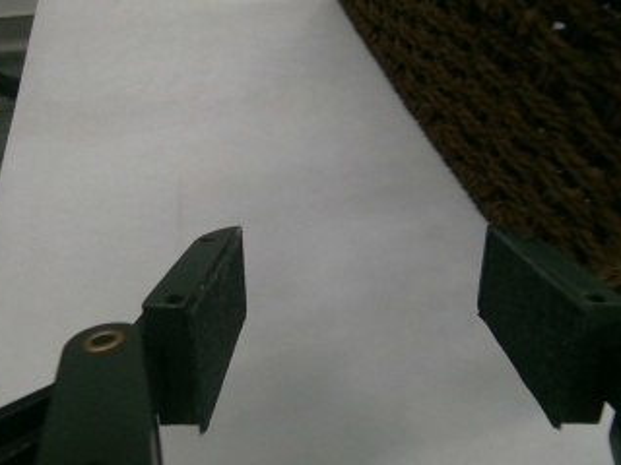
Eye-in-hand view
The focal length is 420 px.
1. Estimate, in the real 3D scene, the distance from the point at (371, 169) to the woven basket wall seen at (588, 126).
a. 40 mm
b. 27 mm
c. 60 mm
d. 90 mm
d.
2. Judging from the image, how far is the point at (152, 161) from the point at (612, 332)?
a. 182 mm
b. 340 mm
a.
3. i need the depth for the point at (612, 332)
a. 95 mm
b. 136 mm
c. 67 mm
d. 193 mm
c.
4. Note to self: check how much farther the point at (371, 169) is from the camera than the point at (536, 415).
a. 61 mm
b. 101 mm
a.
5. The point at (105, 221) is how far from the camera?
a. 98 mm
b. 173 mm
b.
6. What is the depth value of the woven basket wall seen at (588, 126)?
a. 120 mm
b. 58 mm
a.
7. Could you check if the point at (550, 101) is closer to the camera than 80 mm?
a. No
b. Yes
a.
